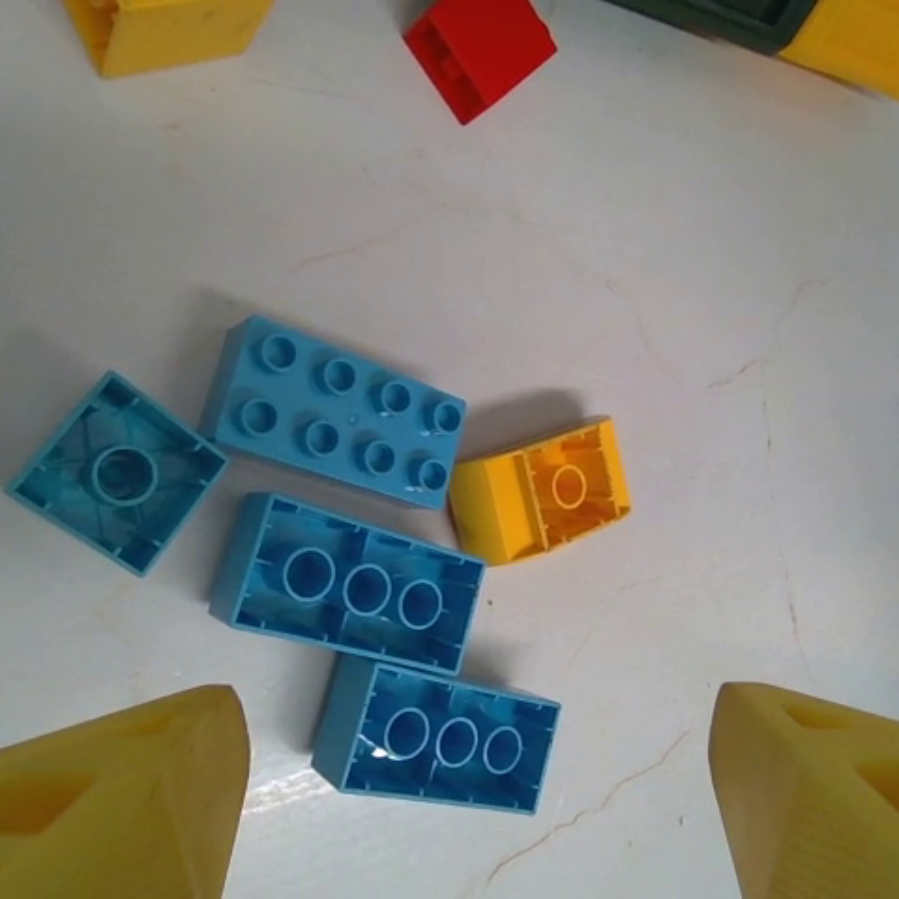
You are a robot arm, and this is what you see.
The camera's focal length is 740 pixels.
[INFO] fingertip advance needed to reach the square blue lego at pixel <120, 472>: 7 centimeters.
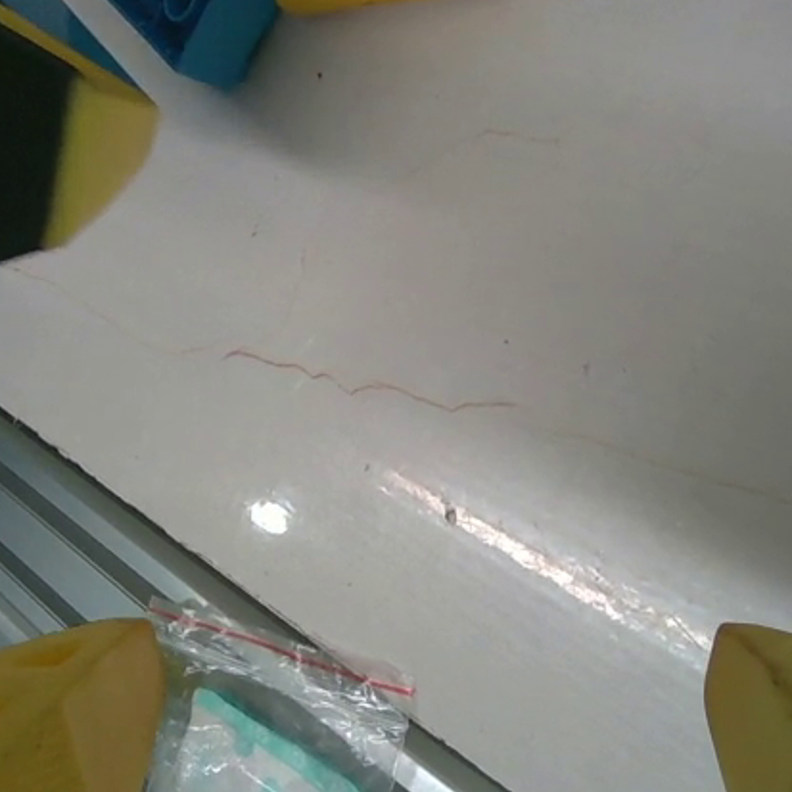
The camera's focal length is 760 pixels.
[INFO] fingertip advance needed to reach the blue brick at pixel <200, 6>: 16 centimeters.
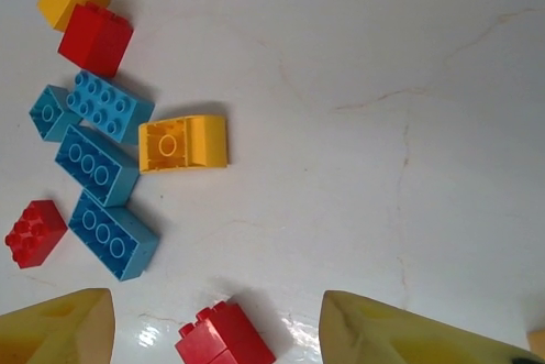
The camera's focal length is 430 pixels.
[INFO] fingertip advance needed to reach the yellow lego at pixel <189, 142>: 16 centimeters.
